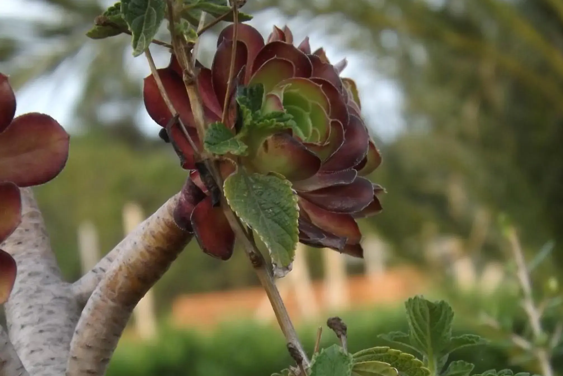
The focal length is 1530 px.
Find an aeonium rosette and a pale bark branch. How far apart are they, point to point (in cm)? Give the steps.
Aeonium rosette: at (273, 136), depth: about 74.8 cm
Pale bark branch: at (114, 315), depth: about 81.8 cm
Gap across the image: about 12.1 cm
Depth gap = 81.8 - 74.8 = 7.0 cm
Straight-line distance = sqrt(gap across the image^2 + depth gap^2) = sqrt(12.1^2 + 7.0^2) = 14.0 cm
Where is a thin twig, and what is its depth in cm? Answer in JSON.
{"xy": [542, 363], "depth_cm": 136.4}
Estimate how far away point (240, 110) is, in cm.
74.1
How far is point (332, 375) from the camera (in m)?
0.734
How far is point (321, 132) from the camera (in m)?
0.754
